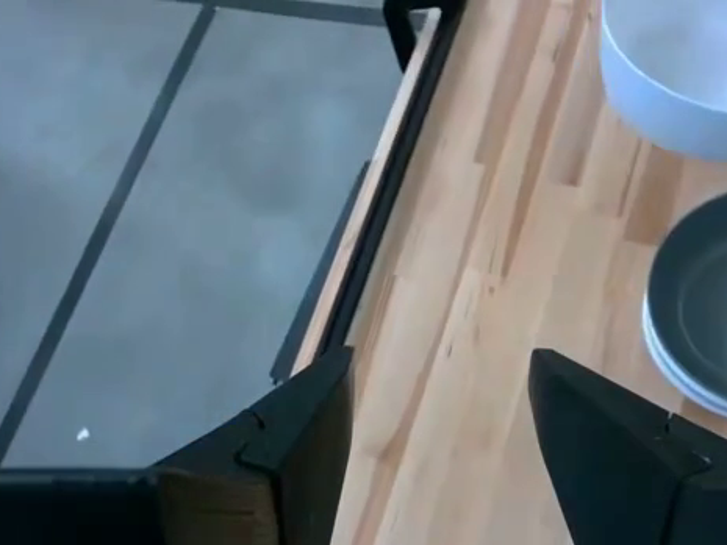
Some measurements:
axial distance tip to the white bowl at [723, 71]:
26 centimeters
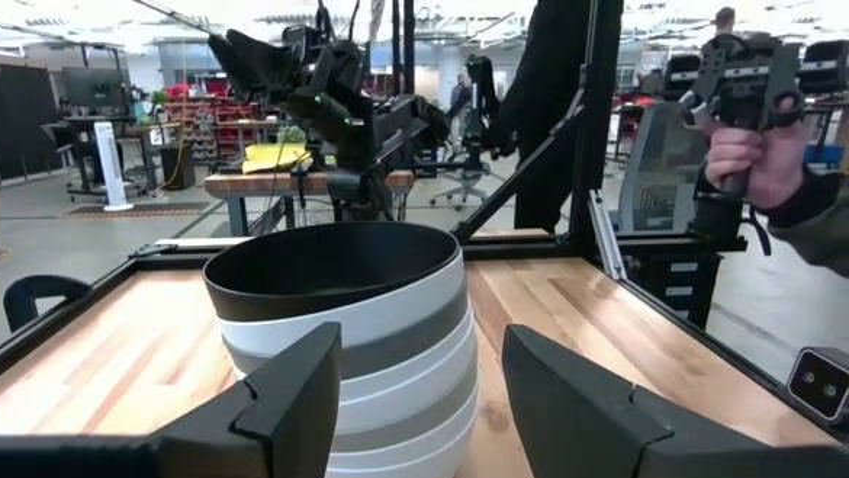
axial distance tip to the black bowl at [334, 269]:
24 centimeters
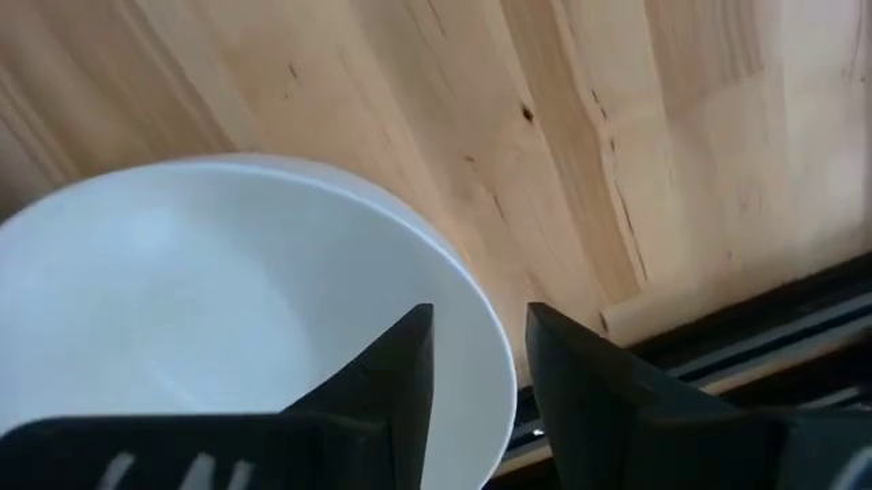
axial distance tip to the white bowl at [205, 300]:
6 centimeters
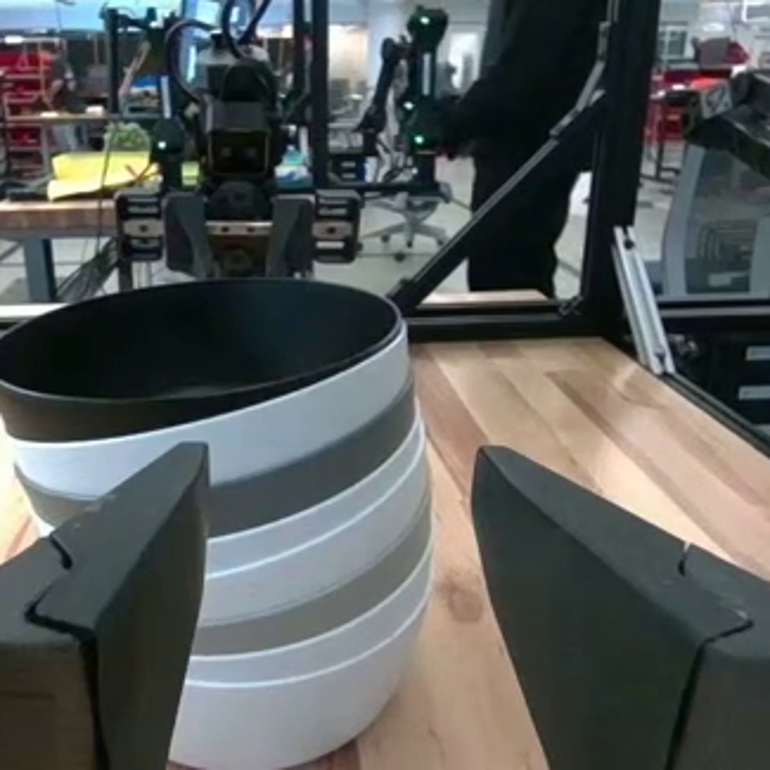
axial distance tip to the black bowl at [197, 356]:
25 centimeters
